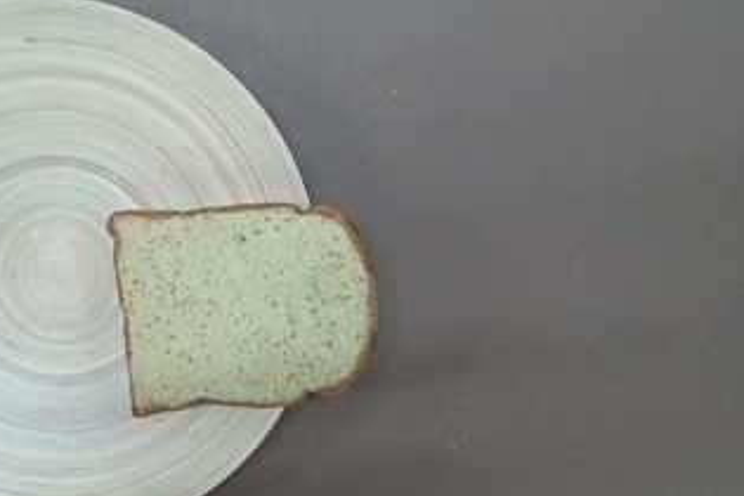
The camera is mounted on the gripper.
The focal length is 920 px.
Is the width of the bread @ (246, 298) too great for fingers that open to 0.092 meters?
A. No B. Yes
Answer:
B
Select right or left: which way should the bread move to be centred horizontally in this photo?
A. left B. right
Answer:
B
